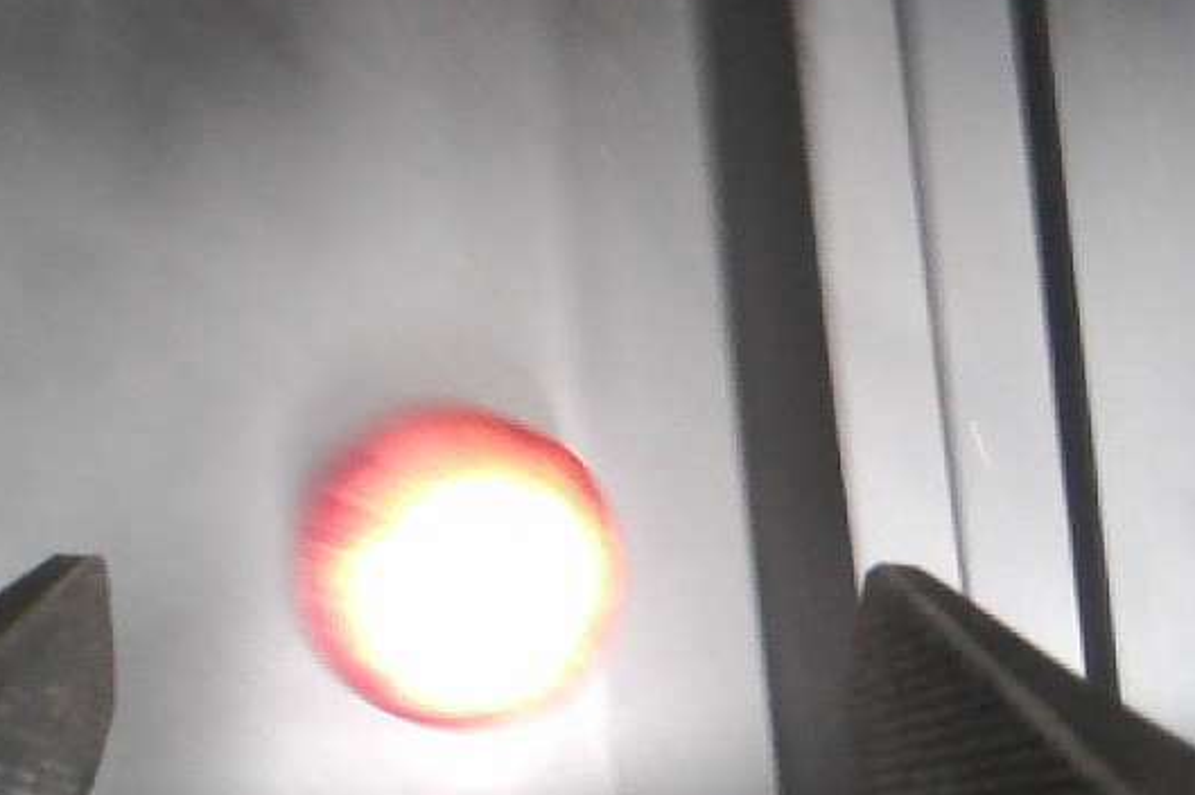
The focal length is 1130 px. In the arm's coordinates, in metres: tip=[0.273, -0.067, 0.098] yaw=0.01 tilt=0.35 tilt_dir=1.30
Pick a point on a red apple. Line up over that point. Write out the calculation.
Red apple: at (459, 568)
Spot straight below the gripper: (417, 475)
Error right in the image ≈ 0.010 m
Error up in the image ≈ -0.020 m
Image right, in the arm's axes = (cos(yaw), sin(yaw)) = (cos(0.01), sin(0.01)) = (1.000, 0.010)
Image up, in the arm's axes = (-sin(yaw), cos(yaw)) = (-0.010, 1.000)
Move = error right · image right + error up · image up = 0.010 · (1.000, 0.010) + (-0.020) · (-0.010, 1.000) = (0.010, -0.020) m
Goal = tip + move = (0.273, -0.067) + (0.010, -0.020) = (0.283, -0.087) m
Length of the move = √(0.010² + (-0.020)²) = 0.022 m
Lined up to begin with (within 0.02 m)? 0.022 ≥ 0.02, so no
